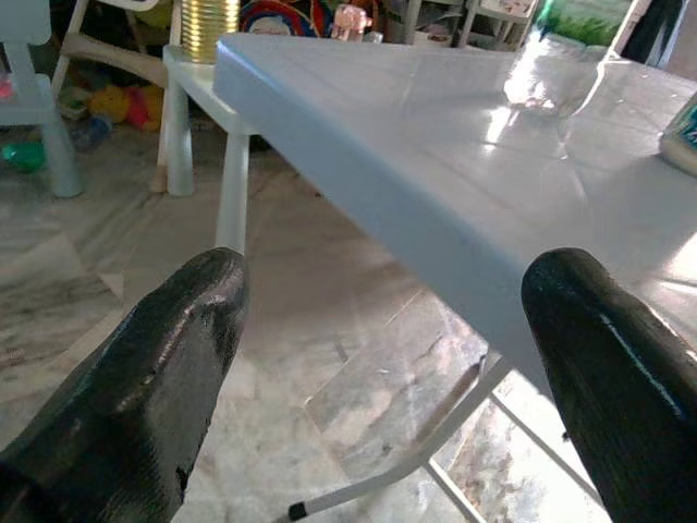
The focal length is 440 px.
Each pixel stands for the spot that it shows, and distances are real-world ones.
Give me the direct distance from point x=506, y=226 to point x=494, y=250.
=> 1.7 centimeters
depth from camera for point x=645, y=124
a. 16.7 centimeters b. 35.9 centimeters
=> b. 35.9 centimeters
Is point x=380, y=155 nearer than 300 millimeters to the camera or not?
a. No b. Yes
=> b. Yes
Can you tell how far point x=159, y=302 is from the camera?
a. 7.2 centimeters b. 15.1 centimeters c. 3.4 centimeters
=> a. 7.2 centimeters
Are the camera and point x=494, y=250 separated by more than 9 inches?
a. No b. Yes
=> a. No
